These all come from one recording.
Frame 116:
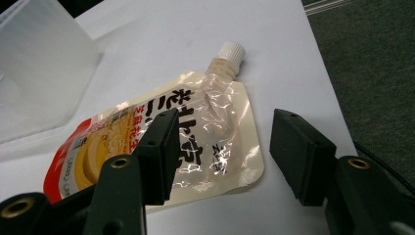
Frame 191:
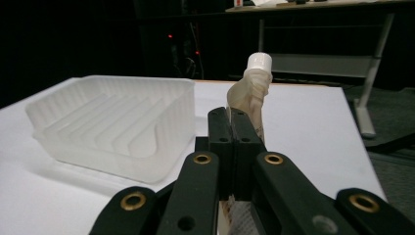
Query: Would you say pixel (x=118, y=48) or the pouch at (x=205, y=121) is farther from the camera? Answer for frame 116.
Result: Pixel (x=118, y=48).
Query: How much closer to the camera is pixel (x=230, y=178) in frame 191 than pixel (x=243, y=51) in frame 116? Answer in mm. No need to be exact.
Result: 69 millimetres.
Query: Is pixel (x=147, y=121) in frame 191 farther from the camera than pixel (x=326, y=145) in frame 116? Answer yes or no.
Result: Yes.
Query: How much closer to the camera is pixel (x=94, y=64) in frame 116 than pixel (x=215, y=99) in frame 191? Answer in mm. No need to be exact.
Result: 186 millimetres.
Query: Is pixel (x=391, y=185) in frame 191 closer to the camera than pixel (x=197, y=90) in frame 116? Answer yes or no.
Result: No.
